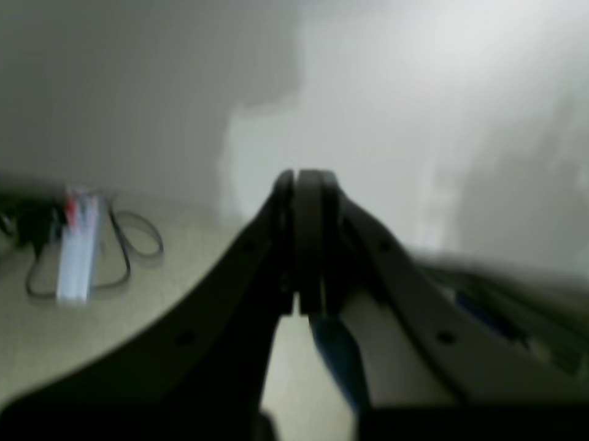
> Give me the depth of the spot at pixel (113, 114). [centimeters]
15.3 centimeters
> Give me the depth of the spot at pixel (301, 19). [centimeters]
16.1 centimeters
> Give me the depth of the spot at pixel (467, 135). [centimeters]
20.3 centimeters
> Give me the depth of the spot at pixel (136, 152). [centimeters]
15.9 centimeters
